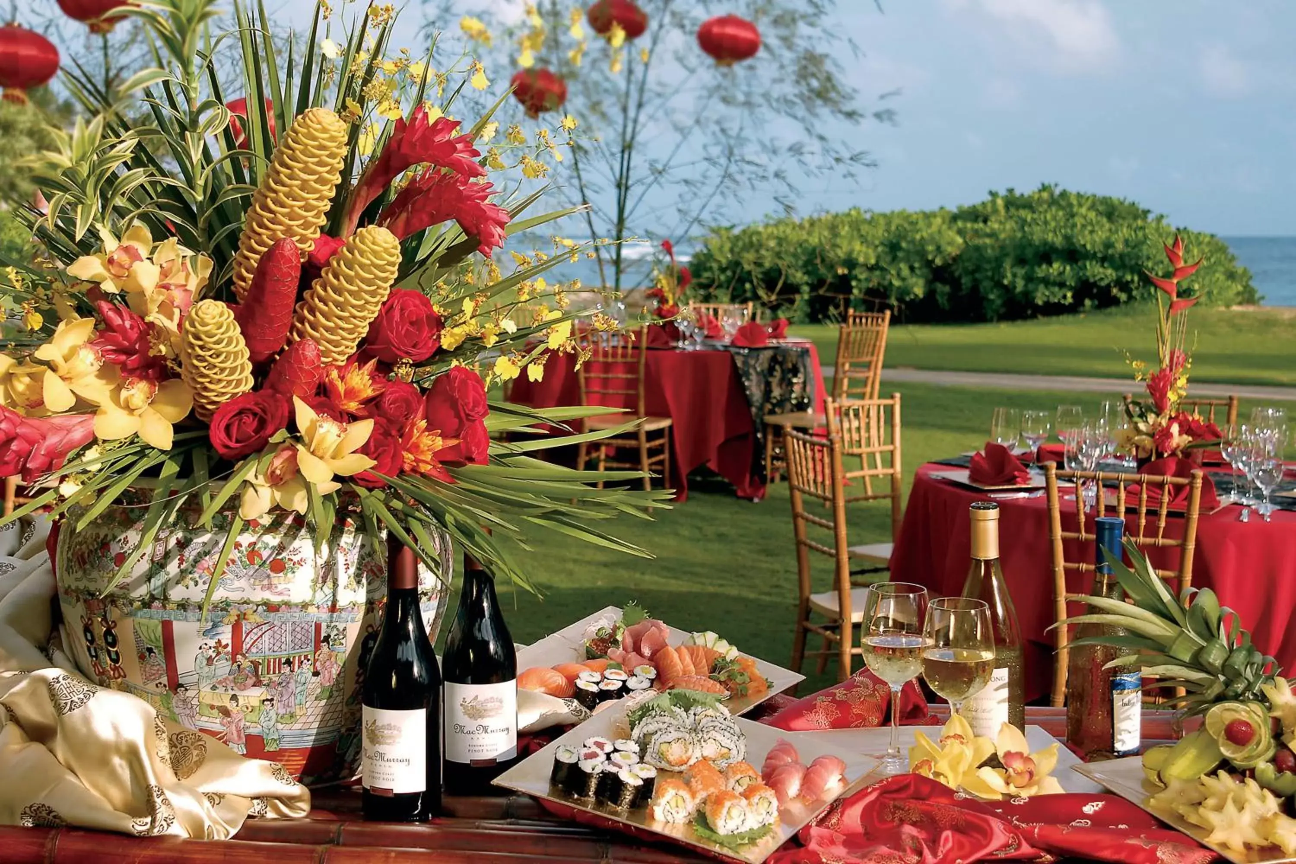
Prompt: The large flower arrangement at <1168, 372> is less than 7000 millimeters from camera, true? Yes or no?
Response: yes

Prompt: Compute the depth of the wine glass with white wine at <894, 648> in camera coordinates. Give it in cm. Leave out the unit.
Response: 224.3

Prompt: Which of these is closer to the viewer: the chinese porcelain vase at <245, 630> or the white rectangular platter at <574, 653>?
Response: chinese porcelain vase

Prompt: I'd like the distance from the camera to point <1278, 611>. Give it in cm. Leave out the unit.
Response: 423.8

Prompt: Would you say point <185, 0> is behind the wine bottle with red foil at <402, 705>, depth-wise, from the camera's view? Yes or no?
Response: no

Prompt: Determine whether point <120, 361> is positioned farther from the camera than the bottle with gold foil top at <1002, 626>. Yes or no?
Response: no

